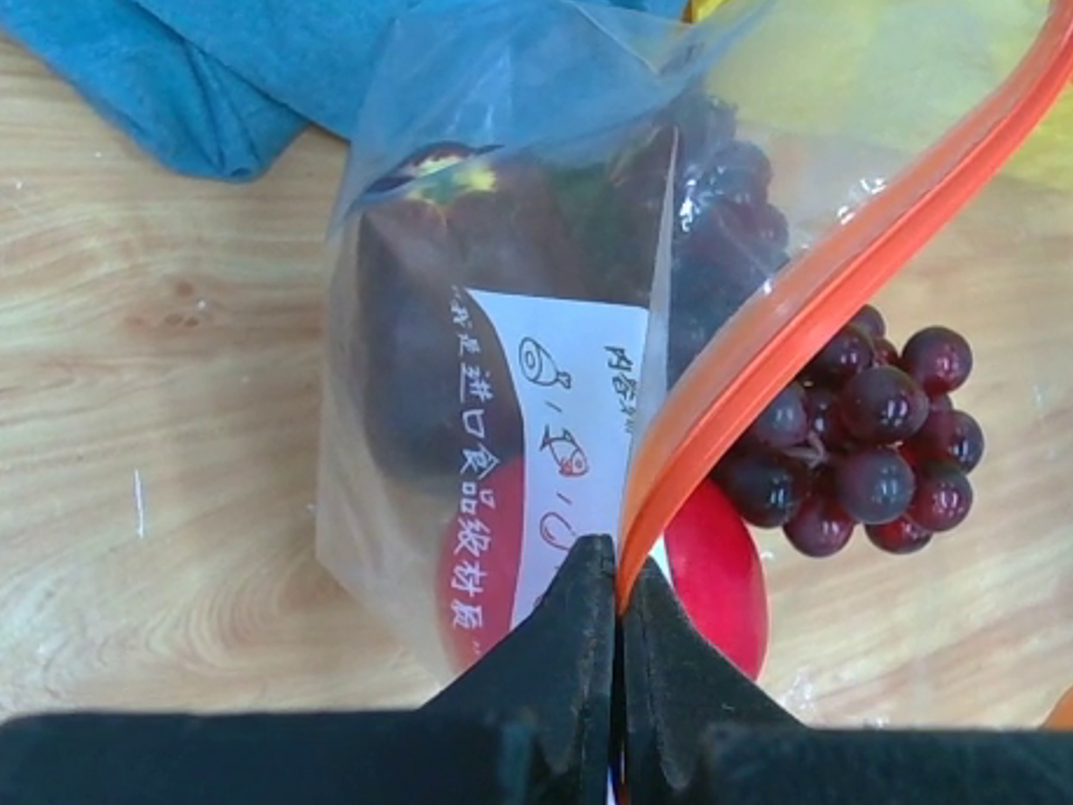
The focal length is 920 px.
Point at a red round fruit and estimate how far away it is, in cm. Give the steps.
Pixel: (938, 354)
Edges: (914, 334), (961, 382)
Apparent size = √((961 − 914)² + (382 − 334)²) = 67 px
Physical size ≈ 1.7 cm
Depth = focal length × physical size / apparent size = 920 × 1.7 / 67 = 23.3 cm
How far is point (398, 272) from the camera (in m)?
0.199
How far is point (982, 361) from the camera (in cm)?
46.3
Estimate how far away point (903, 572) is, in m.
0.432
